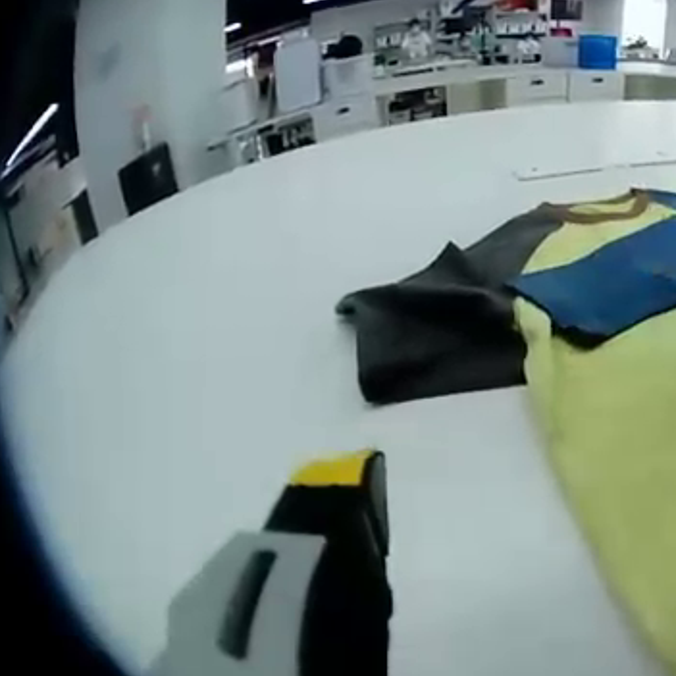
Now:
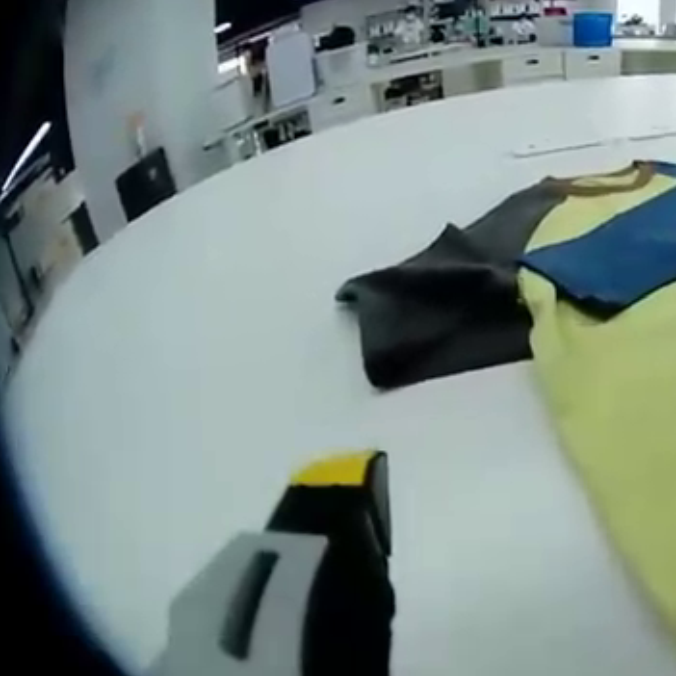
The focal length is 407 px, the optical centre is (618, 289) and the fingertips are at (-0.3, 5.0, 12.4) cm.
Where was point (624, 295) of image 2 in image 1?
[617, 324]
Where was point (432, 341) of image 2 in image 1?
[428, 361]
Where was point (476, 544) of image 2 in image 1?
[470, 560]
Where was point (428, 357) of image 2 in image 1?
[424, 376]
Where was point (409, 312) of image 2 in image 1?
[406, 330]
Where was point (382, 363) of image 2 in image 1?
[377, 378]
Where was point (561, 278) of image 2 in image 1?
[554, 307]
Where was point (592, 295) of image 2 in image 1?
[585, 323]
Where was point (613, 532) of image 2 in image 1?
[602, 557]
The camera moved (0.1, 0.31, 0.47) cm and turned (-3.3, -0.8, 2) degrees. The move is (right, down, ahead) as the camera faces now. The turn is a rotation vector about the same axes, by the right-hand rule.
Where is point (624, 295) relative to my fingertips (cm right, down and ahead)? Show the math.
Same point in image 1: (617, 324)
Lens distortion: small
Without the rotation = (617, 324) rotated by (3.3, 0.8, -2) degrees = (623, 300)
Shift in y = 300 − 295 = 5 px, too small to triangulate
Depth ≈ 29.6 cm
Right of the camera = (x − centre x) × depth / focal length = (624 − 618) × 29.6 / 407 = 0.4 cm
Down from the camera = (y − centre y) × depth / focal length = (295 − 289) × 29.6 / 407 = 0.4 cm
Offset = (right, down, depth) − fingertips = (0.4, 0.4, 29.6) − (-0.3, 5.0, 12.4) = (0.7, -4.6, 17.2) cm
Between the fingers? no
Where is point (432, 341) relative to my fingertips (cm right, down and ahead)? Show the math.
Same point in image 1: (428, 361)
Lens distortion: too large to triangulate
Depth ≈ 24.9 cm
Right of the camera ≈ -12.4 cm
Down from the camera ≈ 3.5 cm
Offset = (right, down, depth) − fingertips = (-12.4, 3.5, 24.9) − (-0.3, 5.0, 12.4) = (-12.1, -1.5, 12.5) cm
Between the fingers? no
